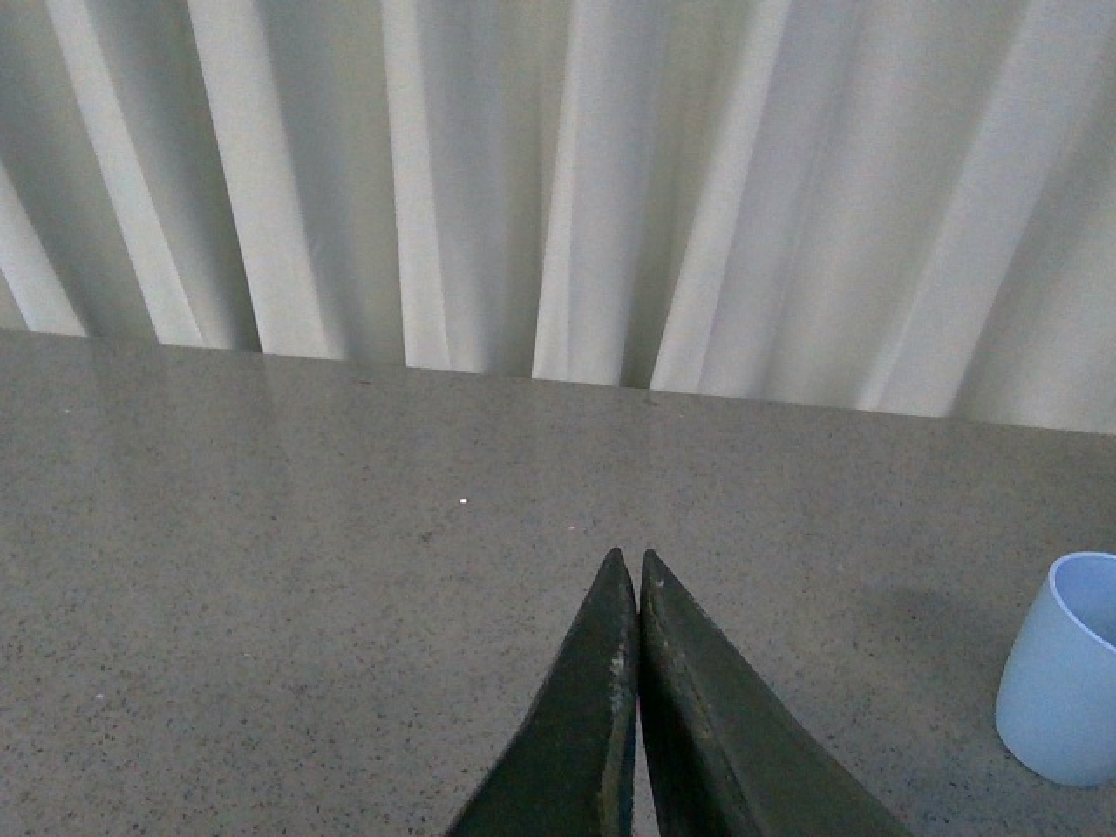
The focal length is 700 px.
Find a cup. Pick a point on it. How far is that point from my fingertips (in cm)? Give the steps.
Where the fingertips would meet: pixel (618, 575), depth ≈ 10.2 cm
Cup: pixel (1069, 689), depth ≈ 32.2 cm
Forward = object depth - fingertip depth = 32.2 - 10.2 = 22.0 cm
Right of the fingertips ≈ 23.0 cm
Down from the fingertips ≈ 10.1 cm
Straight-line distance = √(forward² + right² + down²) = √(22.0² + 23.0² + 10.1²) = 33.4 cm
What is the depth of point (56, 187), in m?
0.658
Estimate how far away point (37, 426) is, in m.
0.593
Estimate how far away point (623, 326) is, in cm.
64.3
